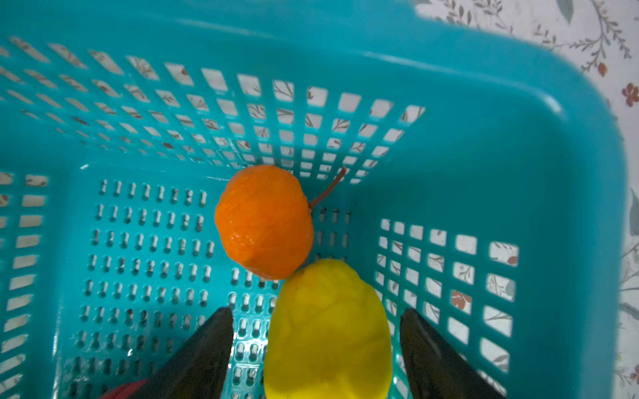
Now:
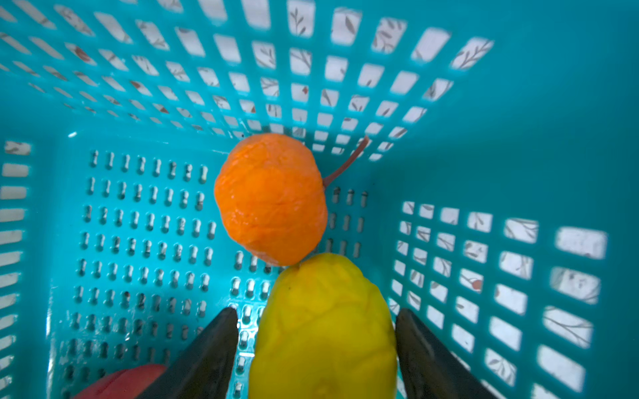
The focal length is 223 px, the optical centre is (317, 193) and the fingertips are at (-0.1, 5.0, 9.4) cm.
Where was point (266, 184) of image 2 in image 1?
[259, 211]
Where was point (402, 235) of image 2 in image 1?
[381, 249]
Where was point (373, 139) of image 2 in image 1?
[350, 168]
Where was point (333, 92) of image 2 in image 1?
[313, 136]
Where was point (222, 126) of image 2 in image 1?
[220, 158]
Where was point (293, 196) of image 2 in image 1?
[282, 220]
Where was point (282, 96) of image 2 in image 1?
[272, 138]
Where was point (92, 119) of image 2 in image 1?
[103, 153]
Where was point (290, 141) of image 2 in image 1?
[279, 171]
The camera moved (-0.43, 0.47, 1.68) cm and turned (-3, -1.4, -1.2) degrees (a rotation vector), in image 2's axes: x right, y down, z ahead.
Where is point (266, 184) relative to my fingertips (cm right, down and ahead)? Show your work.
In image 1: (259, 211)
Lens distortion: small, but non-square pixels can throw off triangulation
Estimated depth: about 8.2 cm
Right of the camera = (x - centre x) * depth / focal length = (266 - 317) * 8.2 / 223 = -1.9 cm
Down from the camera = (y - centre y) * depth / focal length = (184 - 193) * 8.2 / 223 = -0.3 cm
Offset = (right, down, depth) - fingertips = (-1.9, -0.3, 8.2) - (-0.1, 5.0, 9.4) = (-1.8, -5.3, -1.2) cm
Would the fingertips close on that exact spot? no
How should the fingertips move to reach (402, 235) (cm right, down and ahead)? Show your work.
In image 1: (381, 249)
Lens distortion: small
With the camera's turn undone = (381, 249) rotated by (3, 1.4, 1.2) degrees = (385, 238)
Shift in x = 385 - 402 = -17 px
Pixels from centre = 385 - 317 = 68 px
Depth = (focal length * move right - pixels from centre * move ahead) / shift = (223 * (-0.43) - 68 * 1.68) / (-17) = (-95.89 - 114.24) / (-17) = -210.13 / (-17) = 12.4 cm
Right of the camera = (x - centre x) * depth / focal length = (402 - 317) * 12.4 / 223 = 4.7 cm
Down from the camera = (y - centre y) * depth / focal length = (235 - 193) * 12.4 / 223 = 2.3 cm
Offset = (right, down, depth) - fingertips = (4.7, 2.3, 12.4) - (-0.1, 5.0, 9.4) = (4.8, -2.7, 3.0) cm
Would the fingertips close on that exact spot? no
